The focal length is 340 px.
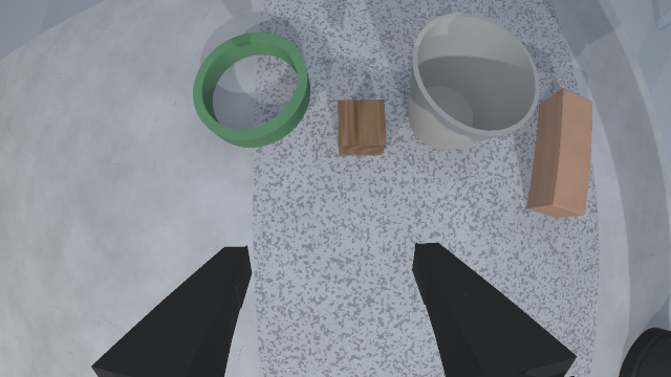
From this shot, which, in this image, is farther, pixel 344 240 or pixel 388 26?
pixel 388 26

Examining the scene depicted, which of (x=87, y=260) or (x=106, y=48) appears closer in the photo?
(x=87, y=260)

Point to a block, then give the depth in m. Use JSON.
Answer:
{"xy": [361, 127], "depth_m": 0.225}

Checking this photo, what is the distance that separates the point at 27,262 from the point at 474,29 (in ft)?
1.54

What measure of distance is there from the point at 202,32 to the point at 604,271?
43.8 cm

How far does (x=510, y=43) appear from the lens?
18.1cm

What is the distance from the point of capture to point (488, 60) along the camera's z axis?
207 millimetres

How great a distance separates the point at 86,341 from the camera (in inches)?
9.49

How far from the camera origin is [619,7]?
3.286 ft

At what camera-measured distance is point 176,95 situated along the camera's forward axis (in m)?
0.27

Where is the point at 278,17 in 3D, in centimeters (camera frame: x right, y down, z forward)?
(-5.1, -15.4, 27.4)

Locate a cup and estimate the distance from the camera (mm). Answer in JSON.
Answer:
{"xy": [469, 82], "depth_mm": 238}

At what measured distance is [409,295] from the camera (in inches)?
9.46

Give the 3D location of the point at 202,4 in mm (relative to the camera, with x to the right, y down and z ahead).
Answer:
(-131, -182, 281)

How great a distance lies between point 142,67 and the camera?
0.27 metres

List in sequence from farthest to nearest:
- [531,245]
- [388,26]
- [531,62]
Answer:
[388,26], [531,245], [531,62]

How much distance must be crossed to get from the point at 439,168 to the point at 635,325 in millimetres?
277

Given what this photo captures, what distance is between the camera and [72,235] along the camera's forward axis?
25.5 centimetres

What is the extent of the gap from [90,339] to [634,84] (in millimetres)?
630
